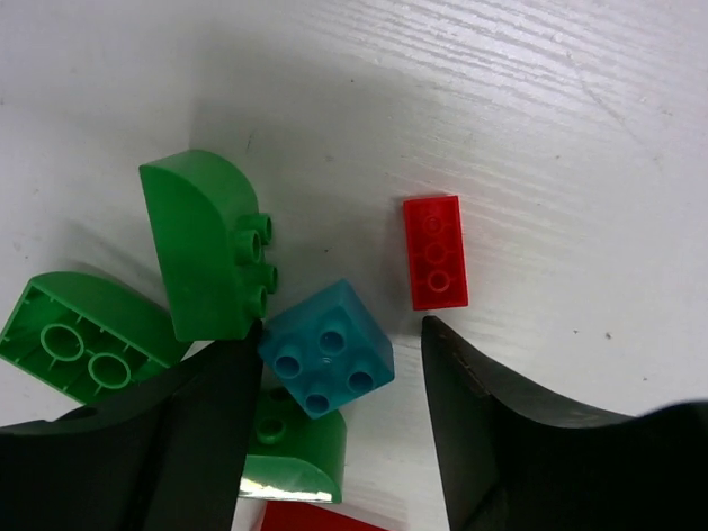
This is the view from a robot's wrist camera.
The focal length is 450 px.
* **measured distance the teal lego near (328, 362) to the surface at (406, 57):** 9 centimetres
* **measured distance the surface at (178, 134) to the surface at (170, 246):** 4 centimetres
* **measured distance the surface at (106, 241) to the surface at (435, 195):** 11 centimetres
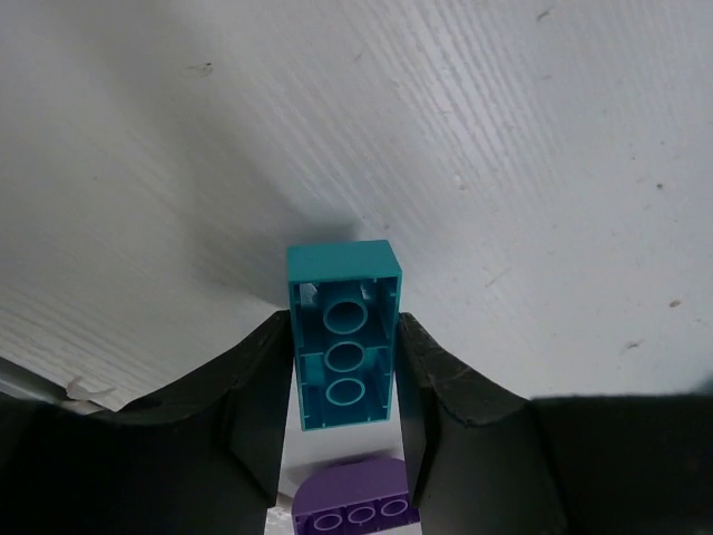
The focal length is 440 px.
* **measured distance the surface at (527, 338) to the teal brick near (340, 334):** 10 centimetres
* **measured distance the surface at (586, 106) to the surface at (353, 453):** 18 centimetres
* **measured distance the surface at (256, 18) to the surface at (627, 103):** 12 centimetres
